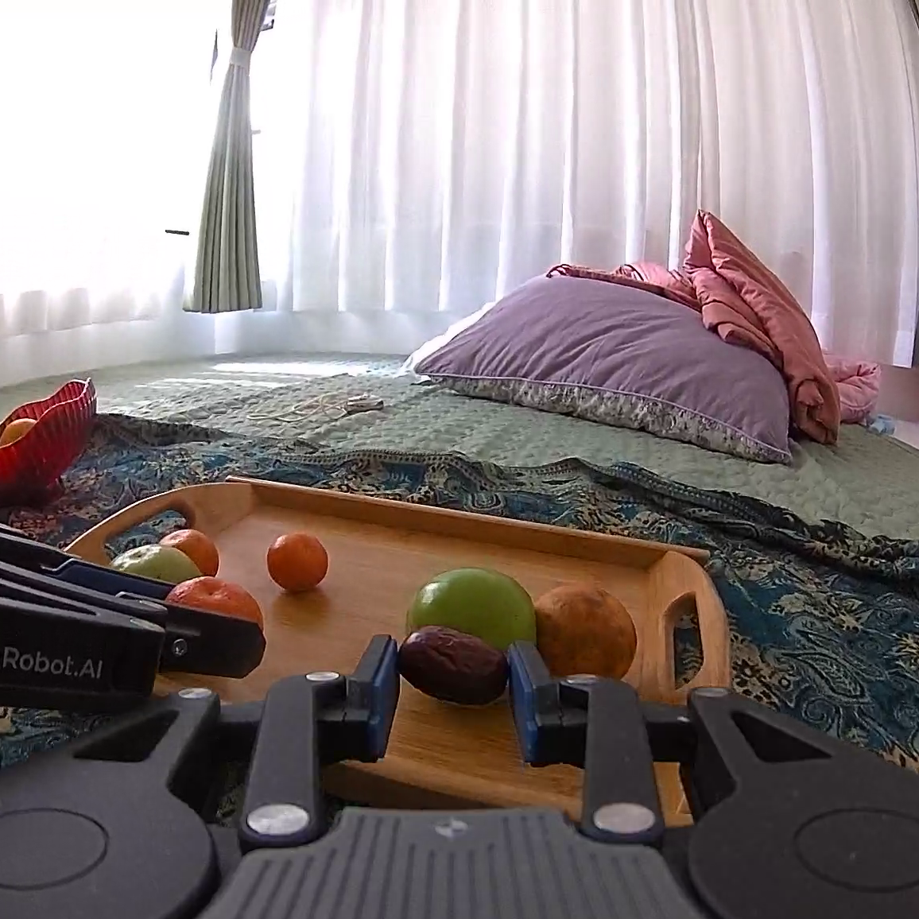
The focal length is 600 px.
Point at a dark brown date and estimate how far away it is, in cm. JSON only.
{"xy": [454, 665], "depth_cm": 13.8}
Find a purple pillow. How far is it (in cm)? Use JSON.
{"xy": [621, 374], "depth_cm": 90.1}
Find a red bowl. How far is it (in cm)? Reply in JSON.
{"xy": [25, 454], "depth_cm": 41.5}
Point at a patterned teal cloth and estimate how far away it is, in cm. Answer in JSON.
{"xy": [899, 637], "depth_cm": 30.8}
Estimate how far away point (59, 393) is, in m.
0.56
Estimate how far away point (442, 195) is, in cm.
158.9
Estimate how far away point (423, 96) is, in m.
1.49
